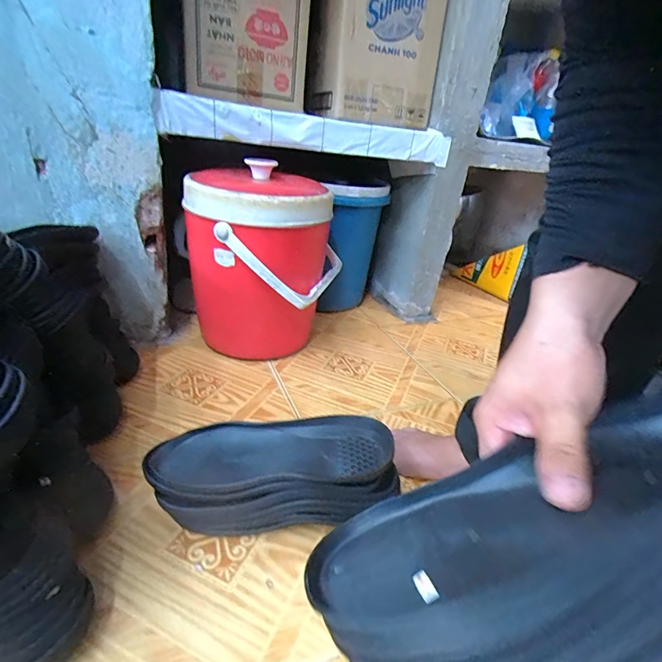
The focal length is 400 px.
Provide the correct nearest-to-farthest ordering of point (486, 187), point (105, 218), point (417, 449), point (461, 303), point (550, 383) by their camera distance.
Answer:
point (550, 383) < point (417, 449) < point (105, 218) < point (461, 303) < point (486, 187)

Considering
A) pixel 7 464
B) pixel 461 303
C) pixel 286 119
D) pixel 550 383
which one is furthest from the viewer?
pixel 461 303

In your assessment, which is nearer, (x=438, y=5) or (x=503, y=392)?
(x=503, y=392)

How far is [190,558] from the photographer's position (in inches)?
16.52

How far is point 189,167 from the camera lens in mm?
686

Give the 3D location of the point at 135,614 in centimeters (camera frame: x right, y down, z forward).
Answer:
(-18.2, 26.3, 36.8)

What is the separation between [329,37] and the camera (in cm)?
81.2

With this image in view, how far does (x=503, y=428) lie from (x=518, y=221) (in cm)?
143.1

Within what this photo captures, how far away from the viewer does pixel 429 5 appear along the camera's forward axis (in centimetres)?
77.7

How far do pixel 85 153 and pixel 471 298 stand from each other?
0.99 metres

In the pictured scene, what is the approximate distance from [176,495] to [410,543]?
0.29 m

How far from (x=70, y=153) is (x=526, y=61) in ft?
4.02

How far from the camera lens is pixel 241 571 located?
414 millimetres

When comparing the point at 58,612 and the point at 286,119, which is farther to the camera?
the point at 286,119

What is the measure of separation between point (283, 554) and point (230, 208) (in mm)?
488

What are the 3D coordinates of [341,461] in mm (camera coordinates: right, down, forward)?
(12, 151, 457)

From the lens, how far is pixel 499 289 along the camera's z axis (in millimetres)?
1200

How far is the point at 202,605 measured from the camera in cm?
38.3

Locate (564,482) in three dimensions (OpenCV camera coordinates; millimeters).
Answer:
(127, 82, 215)

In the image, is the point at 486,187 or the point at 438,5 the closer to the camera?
the point at 438,5

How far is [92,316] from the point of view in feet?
1.79

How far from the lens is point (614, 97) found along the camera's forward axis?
29.0 centimetres

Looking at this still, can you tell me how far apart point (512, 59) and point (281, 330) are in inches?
42.48
